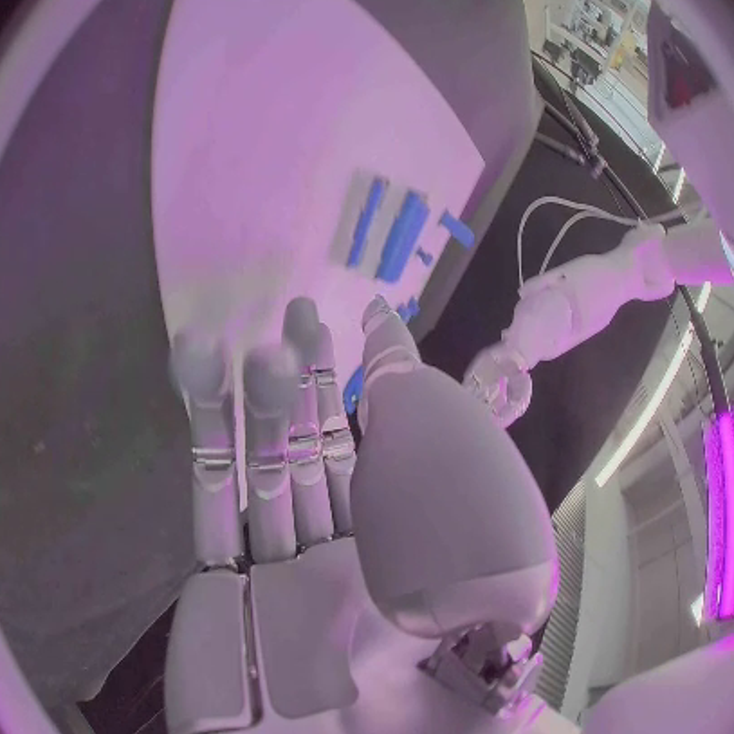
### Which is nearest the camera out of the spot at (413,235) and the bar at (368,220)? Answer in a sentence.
Comparing how far the spot at (413,235) and the bar at (368,220) are from the camera, the nearer is the bar at (368,220).

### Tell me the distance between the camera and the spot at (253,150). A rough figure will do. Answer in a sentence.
The camera sees the spot at (253,150) at a depth of 8 centimeters.

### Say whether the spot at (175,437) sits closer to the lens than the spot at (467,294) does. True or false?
true

